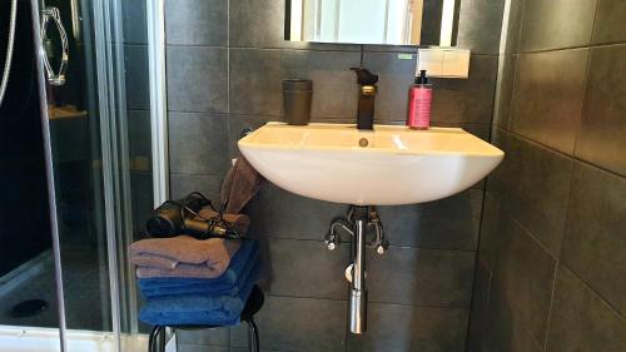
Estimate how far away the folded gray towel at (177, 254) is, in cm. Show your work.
Edges: (127, 248), (239, 248)
Physical size ~ 28.4 cm
Size in pixels = 239 - 127 = 112 px
Focal length ~ 480 px
Depth = focal length * physical size / size in pixels = 480 * 28.4 / 112 = 121.7 cm
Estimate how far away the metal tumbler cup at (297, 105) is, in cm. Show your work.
Edges: (297, 78), (297, 125)
Physical size ~ 14.3 cm
Size in pixels = 125 - 78 = 47 px
Depth = focal length * physical size / size in pixels = 480 * 14.3 / 47 = 146.0 cm
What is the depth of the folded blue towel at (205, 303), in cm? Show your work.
Edges: (139, 318), (256, 281)
Physical size ~ 31.3 cm
Size in pixels = sqrt((256 - 139)**2 + (318 - 281)**2) = 123 px
Depth = focal length * physical size / size in pixels = 480 * 31.3 / 123 = 122.1 cm
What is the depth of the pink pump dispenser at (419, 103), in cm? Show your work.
Edges: (422, 69), (418, 129)
Physical size ~ 18.3 cm
Size in pixels = sqrt((422 - 418)**2 + (129 - 69)**2) = 60 px
Depth = focal length * physical size / size in pixels = 480 * 18.3 / 60 = 146.4 cm
